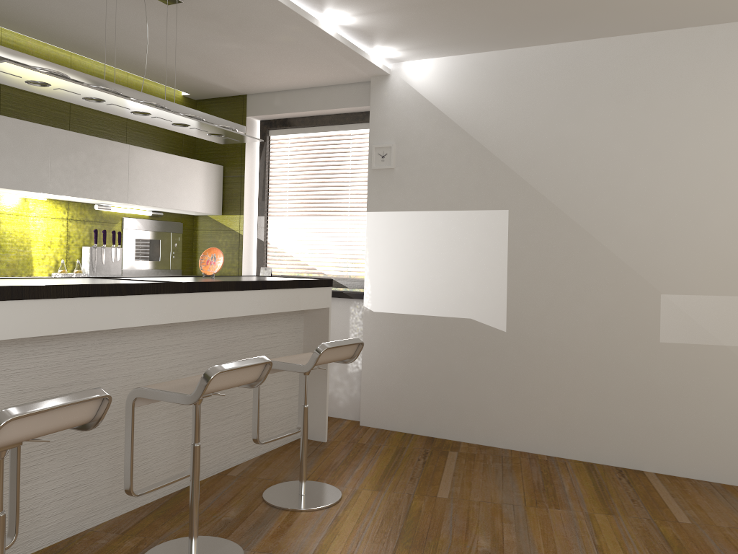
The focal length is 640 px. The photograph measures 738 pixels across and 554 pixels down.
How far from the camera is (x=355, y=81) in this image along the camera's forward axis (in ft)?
16.4

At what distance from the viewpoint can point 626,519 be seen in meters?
3.24

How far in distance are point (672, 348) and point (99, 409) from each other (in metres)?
3.35

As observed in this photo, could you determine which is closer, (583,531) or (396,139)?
(583,531)

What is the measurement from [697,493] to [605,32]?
2.83 m

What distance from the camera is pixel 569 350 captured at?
423cm

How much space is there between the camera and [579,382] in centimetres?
420

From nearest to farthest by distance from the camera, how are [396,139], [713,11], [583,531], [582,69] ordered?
1. [583,531]
2. [713,11]
3. [582,69]
4. [396,139]

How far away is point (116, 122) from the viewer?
4.97 meters

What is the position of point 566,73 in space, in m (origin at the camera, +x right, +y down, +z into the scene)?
(1.31, -1.34, 4.22)

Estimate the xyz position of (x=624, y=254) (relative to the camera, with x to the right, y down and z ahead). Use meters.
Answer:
(1.63, -0.14, 4.08)

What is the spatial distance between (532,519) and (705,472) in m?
1.39

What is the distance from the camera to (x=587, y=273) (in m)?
4.17

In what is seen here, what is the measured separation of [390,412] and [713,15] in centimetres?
332

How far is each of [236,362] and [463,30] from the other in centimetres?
271

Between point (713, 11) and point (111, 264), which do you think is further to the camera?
point (111, 264)

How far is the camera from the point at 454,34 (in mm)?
4155

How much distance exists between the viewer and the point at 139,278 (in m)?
3.60

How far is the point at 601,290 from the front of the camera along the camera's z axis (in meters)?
4.14

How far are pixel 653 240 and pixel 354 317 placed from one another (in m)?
2.25

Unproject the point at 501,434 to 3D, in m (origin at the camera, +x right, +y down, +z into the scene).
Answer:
(0.92, 1.09, 4.44)

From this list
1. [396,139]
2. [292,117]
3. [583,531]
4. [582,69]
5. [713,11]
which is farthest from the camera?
[292,117]

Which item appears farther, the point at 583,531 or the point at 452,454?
the point at 452,454
